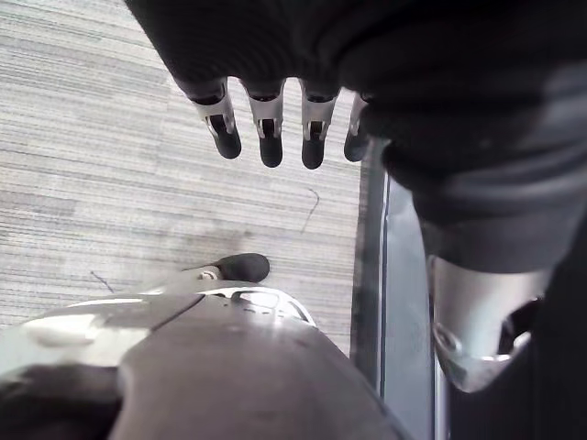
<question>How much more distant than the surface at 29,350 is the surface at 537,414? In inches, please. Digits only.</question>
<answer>15.7</answer>
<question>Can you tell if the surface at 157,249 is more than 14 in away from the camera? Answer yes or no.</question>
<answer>yes</answer>
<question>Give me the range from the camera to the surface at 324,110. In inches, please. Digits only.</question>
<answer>5.6</answer>
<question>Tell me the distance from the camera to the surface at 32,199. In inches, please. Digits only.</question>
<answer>20.0</answer>
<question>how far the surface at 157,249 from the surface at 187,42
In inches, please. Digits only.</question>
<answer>21.2</answer>
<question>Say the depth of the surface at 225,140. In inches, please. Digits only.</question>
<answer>6.3</answer>
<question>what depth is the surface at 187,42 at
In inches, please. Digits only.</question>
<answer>3.0</answer>
